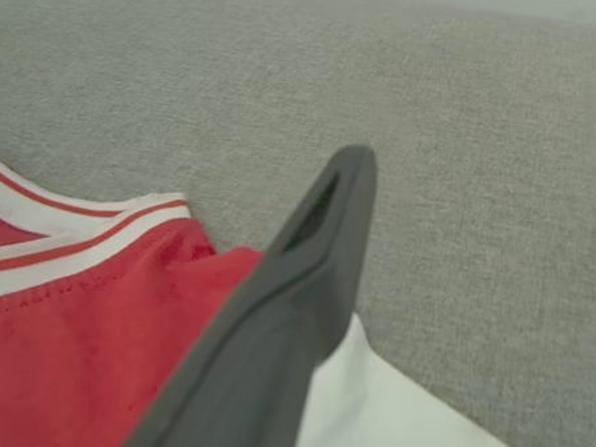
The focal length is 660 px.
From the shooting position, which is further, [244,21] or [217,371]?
[244,21]

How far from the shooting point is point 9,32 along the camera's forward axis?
0.41 meters

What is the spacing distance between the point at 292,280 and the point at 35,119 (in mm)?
285

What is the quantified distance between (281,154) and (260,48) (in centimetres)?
9.9

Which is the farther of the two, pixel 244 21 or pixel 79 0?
pixel 79 0

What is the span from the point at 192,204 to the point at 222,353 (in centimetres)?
20.8

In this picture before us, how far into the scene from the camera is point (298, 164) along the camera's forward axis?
0.29m

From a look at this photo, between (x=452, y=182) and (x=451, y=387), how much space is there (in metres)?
0.09

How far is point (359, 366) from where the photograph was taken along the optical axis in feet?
0.71

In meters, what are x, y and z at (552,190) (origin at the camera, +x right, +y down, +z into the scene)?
(0.104, -0.012, 0.259)

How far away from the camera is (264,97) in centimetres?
33.0

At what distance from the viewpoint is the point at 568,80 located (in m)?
0.32

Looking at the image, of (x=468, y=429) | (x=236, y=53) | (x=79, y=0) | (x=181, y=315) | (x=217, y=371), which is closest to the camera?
(x=217, y=371)

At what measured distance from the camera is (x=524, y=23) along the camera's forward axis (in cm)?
37.7

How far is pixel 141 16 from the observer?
41.6cm

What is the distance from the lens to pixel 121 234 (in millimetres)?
261

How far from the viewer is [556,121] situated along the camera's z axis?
0.956 feet

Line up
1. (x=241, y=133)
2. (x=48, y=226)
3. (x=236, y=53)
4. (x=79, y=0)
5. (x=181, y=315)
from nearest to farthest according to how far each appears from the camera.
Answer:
(x=181, y=315) < (x=48, y=226) < (x=241, y=133) < (x=236, y=53) < (x=79, y=0)

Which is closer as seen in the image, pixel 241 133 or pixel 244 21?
pixel 241 133

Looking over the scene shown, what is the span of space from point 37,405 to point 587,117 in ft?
0.79

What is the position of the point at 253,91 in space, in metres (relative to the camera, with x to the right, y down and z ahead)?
(-0.022, -0.066, 0.337)

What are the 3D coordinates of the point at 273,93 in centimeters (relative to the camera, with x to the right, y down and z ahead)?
(-1.3, -6.4, 33.3)
